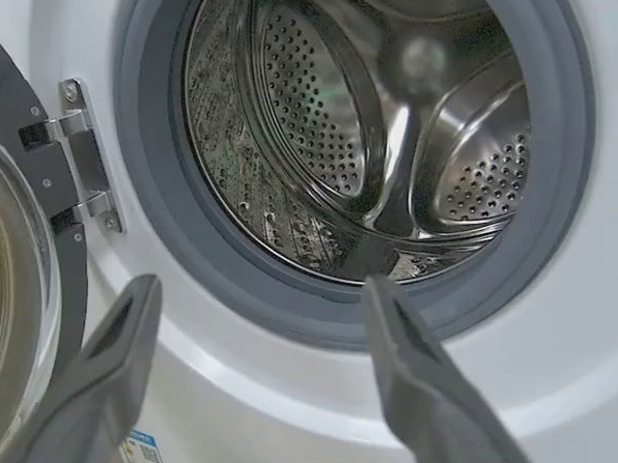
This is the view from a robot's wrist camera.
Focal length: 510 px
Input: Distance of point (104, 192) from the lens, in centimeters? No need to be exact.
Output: 44 centimeters, roughly.
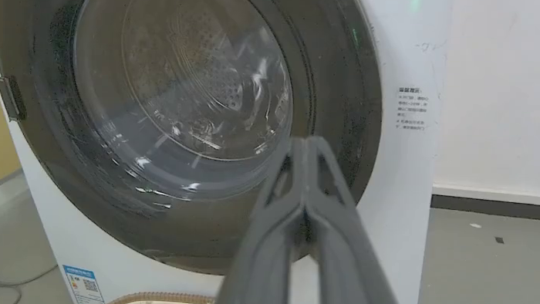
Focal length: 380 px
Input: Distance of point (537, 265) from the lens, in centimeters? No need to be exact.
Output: 79 centimeters, roughly.
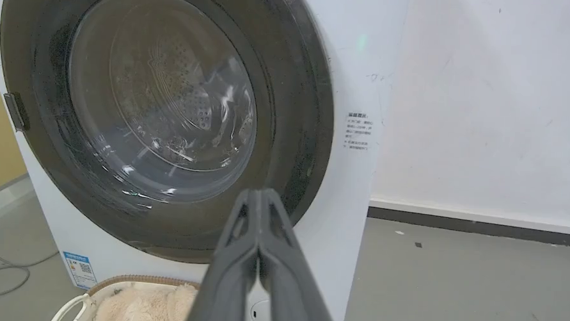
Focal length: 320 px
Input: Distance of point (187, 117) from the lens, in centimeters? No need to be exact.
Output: 50 centimeters, roughly.
